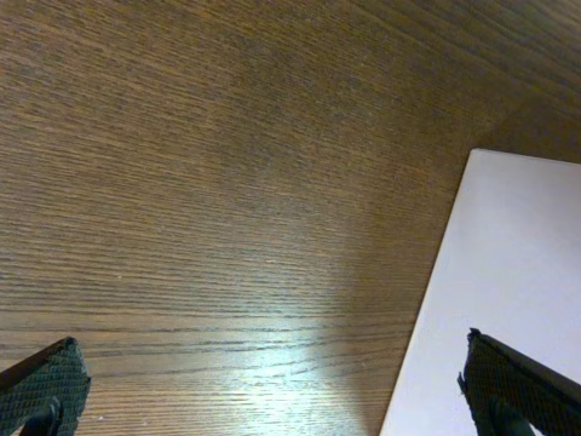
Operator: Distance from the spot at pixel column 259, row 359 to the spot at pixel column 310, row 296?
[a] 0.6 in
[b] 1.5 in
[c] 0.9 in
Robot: b
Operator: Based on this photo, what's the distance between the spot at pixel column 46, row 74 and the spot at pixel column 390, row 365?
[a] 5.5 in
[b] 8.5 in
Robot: b
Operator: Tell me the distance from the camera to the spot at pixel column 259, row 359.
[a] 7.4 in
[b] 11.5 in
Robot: a
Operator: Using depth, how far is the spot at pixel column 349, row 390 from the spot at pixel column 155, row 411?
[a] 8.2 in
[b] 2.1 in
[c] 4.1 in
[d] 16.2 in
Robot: c
